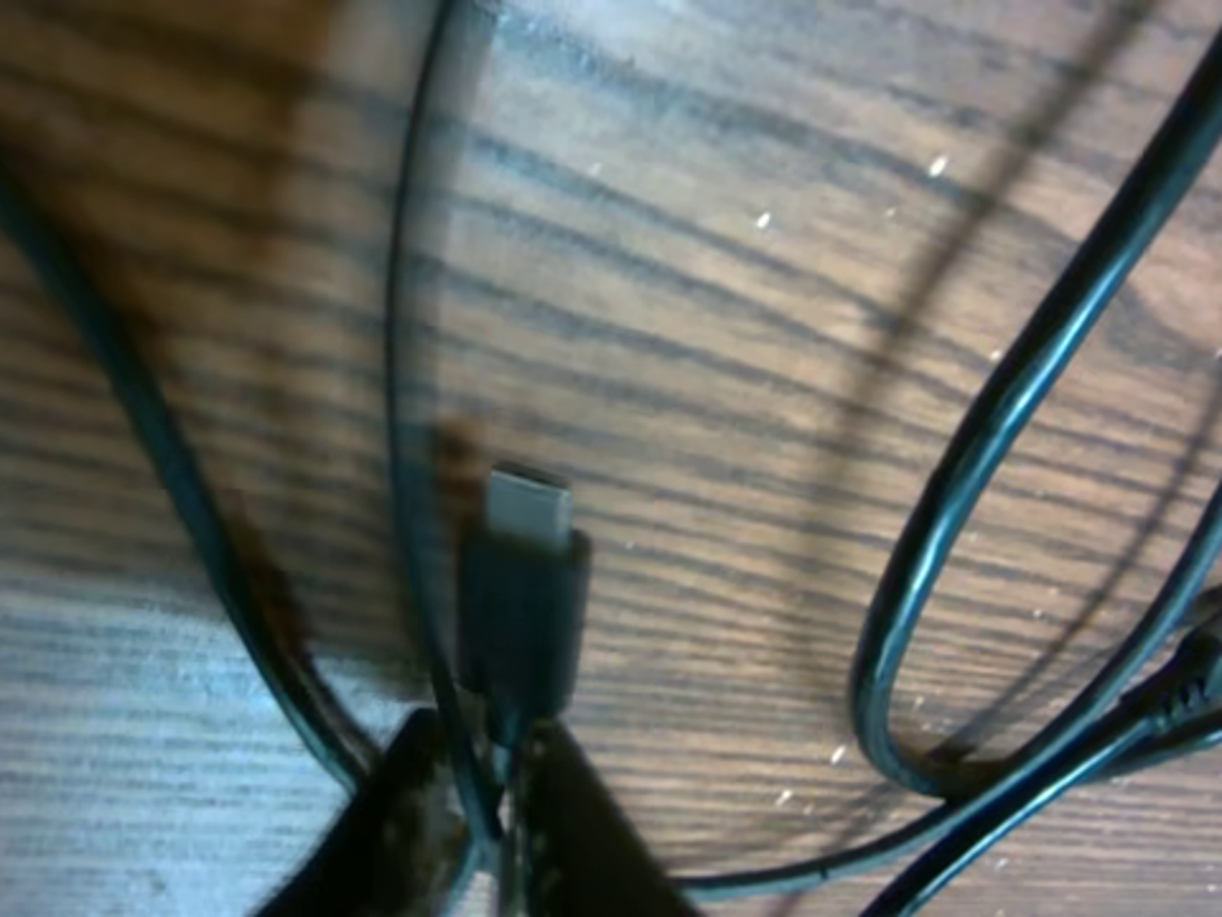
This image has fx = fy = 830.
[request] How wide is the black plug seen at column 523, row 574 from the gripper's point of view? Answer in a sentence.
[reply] The black plug seen at column 523, row 574 measures 0.5 in across.
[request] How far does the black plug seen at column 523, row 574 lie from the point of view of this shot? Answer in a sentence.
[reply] The black plug seen at column 523, row 574 lies at roughly 3.6 in from the camera.
